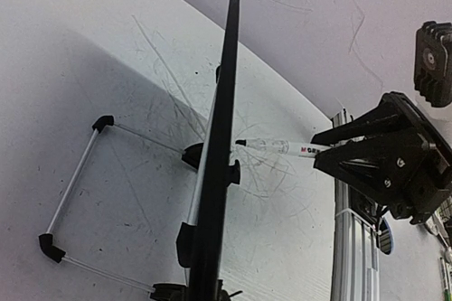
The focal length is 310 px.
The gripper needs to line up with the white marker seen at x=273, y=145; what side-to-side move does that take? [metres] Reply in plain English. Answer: Maybe 0.048 meters right.
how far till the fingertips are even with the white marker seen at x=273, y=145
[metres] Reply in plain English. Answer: Around 0.123 meters forward.
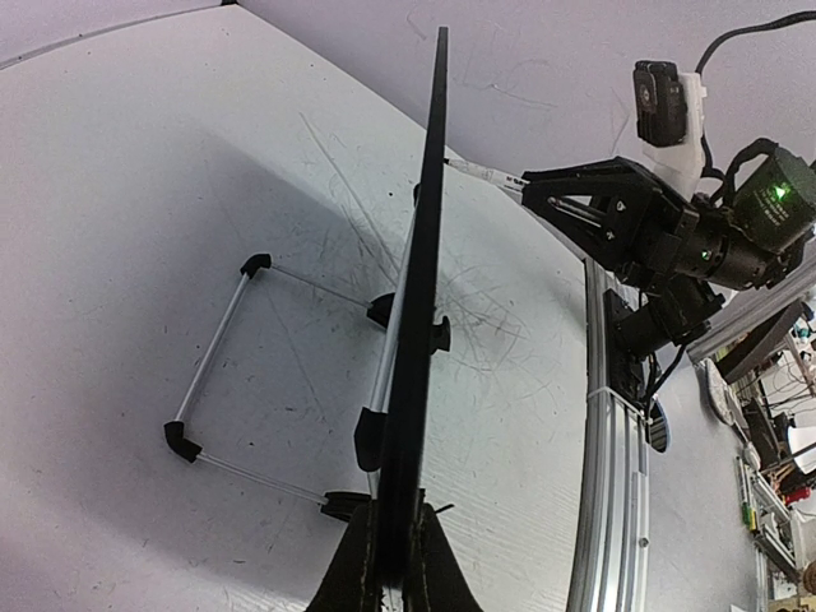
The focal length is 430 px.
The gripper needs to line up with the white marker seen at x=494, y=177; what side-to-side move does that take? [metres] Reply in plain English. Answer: Maybe 0.061 meters right.
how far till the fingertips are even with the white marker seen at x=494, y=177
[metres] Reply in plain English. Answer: Around 0.213 meters forward.
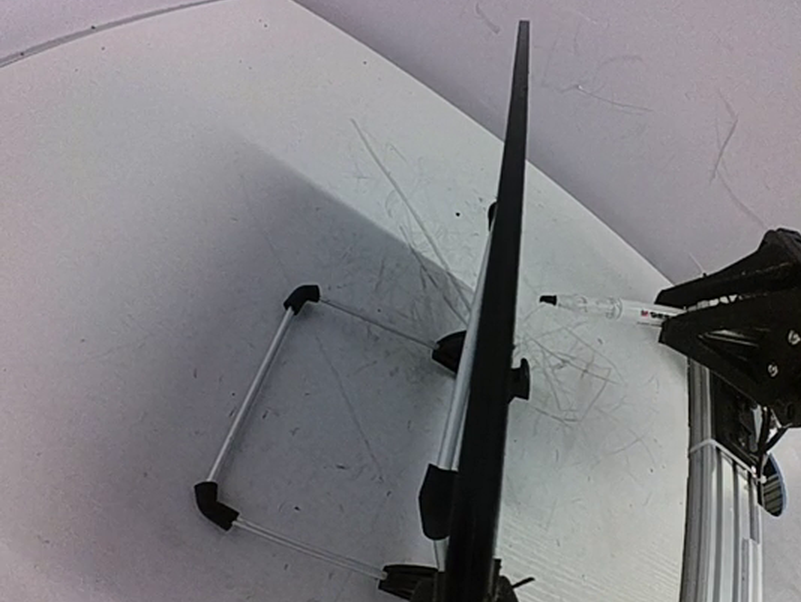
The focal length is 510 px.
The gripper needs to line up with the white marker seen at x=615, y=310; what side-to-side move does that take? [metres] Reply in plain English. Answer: Maybe 0.064 meters right.
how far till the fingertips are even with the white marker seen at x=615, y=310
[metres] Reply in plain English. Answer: Around 0.139 meters forward.
